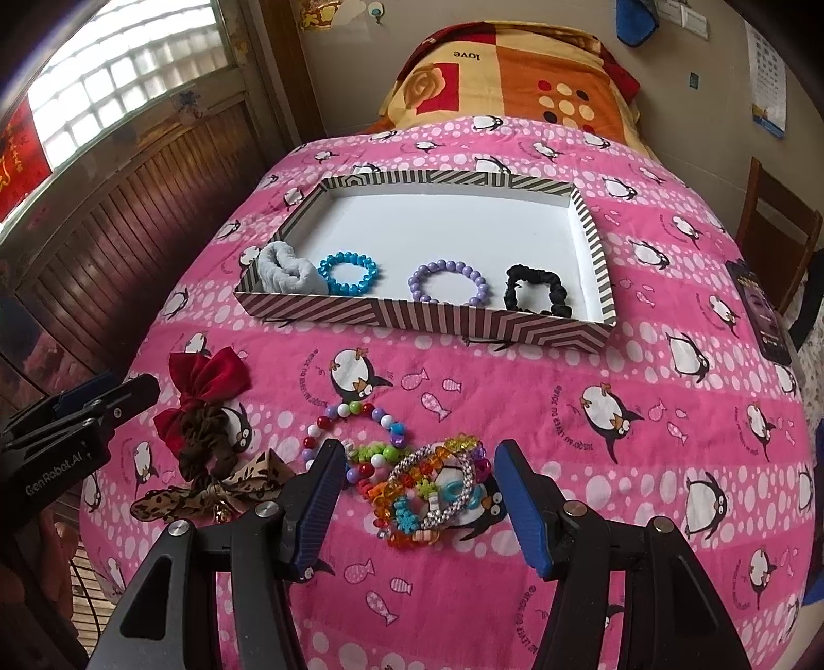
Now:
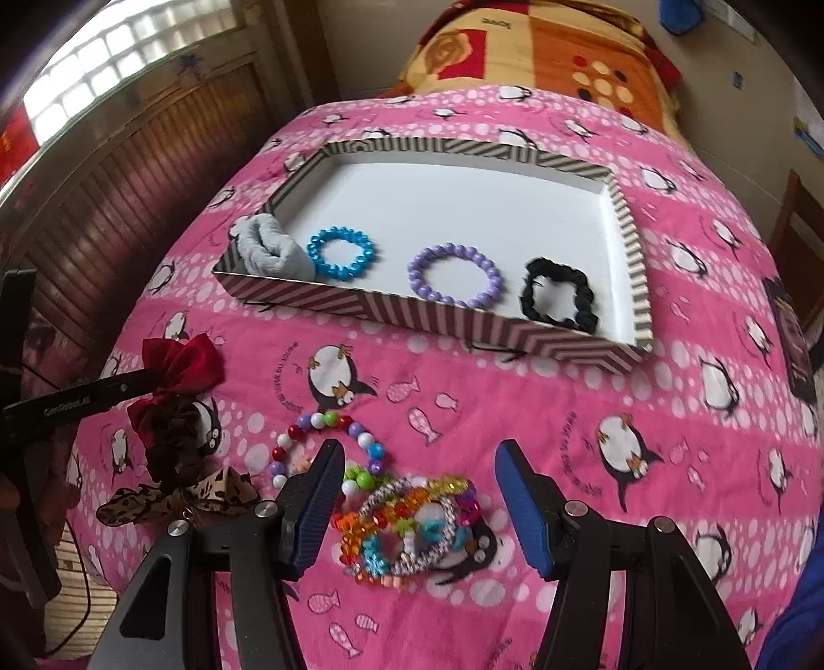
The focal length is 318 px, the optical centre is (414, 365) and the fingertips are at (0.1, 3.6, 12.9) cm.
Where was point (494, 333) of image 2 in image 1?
[485, 326]
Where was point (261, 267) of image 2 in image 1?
[282, 285]
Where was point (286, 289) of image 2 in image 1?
[304, 305]
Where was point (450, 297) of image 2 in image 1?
[446, 302]
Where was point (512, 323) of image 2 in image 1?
[499, 315]
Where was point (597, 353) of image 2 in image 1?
[573, 334]
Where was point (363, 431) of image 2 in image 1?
[384, 414]
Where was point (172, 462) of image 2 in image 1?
[206, 459]
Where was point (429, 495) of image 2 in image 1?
[448, 452]
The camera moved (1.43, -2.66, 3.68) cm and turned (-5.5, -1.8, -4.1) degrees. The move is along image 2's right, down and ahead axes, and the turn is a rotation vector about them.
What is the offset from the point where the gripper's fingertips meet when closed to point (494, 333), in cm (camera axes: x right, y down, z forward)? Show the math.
In image 1: (485, 326)
Lens distortion: small
Corrected for the turn = (485, 326) rotated by (5.5, 1.8, 4.1) degrees = (501, 300)
Shift in y = 300 - 333 = -33 px
Pixels from centre = 300 - 365 = -65 px
Depth = (focal length × move down - pixels from centre × move ahead) / shift = (318 × (-2.66) - (-65) × 3.68) / (-33) = (-845.88 - (-239.2)) / (-33) = -606.68 / (-33) = 18.4 cm
Right of the camera = (x - centre x) × depth / focal length = (494 - 414) × 18.4 / 318 = 4.6 cm
Down from the camera = (y - centre y) × depth / focal length = (333 - 365) × 18.4 / 318 = -1.9 cm
Offset = (right, down, depth) - fingertips = (4.6, -1.9, 18.4) - (0.1, 3.6, 12.9) = (4.5, -5.5, 5.5) cm
Would closing now pinch that exact spot? no
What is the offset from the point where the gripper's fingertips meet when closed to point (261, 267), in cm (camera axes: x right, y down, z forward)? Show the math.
In image 1: (282, 285)
Lens distortion: too large to triangulate
Estimated depth ≈ 20.2 cm
Right of the camera ≈ -11.0 cm
Down from the camera ≈ -7.1 cm
Offset = (right, down, depth) - fingertips = (-11.0, -7.1, 20.2) - (0.1, 3.6, 12.9) = (-11.1, -10.7, 7.3) cm
Would closing now pinch that exact spot? no
